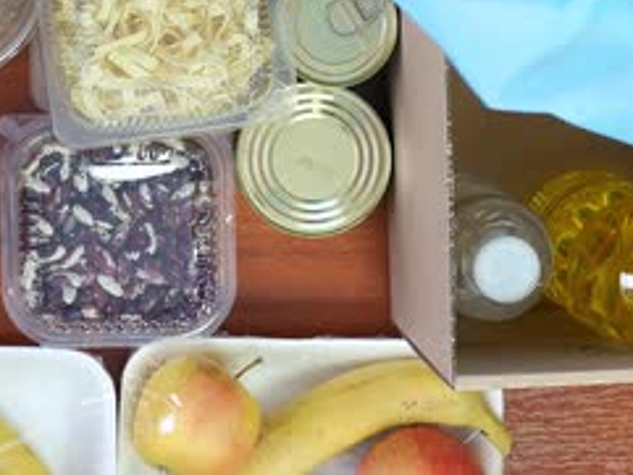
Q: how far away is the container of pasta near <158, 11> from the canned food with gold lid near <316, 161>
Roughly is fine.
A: Around 11 cm, point to point.
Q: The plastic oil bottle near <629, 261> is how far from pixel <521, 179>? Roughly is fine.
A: I'd say 11 cm.
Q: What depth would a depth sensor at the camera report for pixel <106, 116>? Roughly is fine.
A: About 112 cm from the camera.
